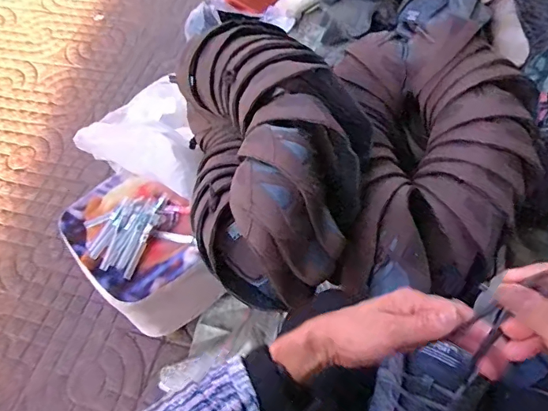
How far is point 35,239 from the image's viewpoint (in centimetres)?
116.9

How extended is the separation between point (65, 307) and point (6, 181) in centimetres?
45.8

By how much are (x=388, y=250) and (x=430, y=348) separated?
22.8 cm

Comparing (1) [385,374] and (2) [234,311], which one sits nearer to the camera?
(1) [385,374]

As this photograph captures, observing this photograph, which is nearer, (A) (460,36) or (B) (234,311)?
(A) (460,36)

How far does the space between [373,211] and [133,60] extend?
1112 mm

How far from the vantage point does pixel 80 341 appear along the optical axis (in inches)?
39.15

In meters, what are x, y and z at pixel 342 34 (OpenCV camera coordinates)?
(0.192, -0.479, 1.260)

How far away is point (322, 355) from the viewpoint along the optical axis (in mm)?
372

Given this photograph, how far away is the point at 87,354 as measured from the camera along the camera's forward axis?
983mm

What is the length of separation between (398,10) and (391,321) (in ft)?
3.54

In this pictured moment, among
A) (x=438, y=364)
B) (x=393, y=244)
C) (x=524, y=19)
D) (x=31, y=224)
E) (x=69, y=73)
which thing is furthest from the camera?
(x=69, y=73)

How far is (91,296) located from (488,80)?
92.2 cm

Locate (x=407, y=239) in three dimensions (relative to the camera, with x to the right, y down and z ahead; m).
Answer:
(0.208, 0.052, 0.698)

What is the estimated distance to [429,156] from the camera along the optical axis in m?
0.76

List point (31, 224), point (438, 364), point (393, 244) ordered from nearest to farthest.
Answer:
point (438, 364) < point (393, 244) < point (31, 224)

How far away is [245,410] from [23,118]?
1.34m

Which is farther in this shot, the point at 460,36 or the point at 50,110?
the point at 50,110

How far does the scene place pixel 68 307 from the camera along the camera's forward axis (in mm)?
1039

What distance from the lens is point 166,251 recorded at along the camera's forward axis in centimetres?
78.7

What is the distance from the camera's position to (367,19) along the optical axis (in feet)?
3.92

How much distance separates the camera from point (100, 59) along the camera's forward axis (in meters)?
1.55

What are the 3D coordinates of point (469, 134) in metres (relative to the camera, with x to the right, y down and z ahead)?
(0.315, -0.114, 0.725)
